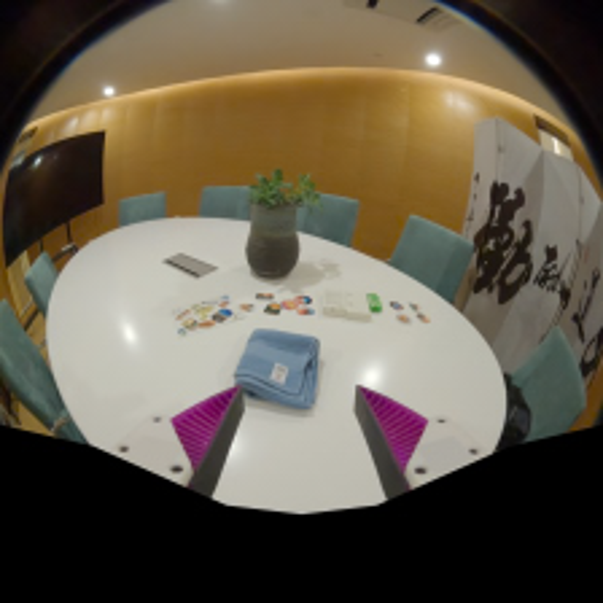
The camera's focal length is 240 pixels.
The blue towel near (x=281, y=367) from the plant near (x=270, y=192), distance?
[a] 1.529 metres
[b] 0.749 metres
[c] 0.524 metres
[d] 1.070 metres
[c]
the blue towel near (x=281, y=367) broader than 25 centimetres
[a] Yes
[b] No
[b]
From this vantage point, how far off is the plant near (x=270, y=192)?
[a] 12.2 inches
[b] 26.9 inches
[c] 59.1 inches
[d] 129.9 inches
[b]
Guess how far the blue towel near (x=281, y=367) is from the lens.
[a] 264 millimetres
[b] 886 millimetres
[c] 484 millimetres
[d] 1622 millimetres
[c]
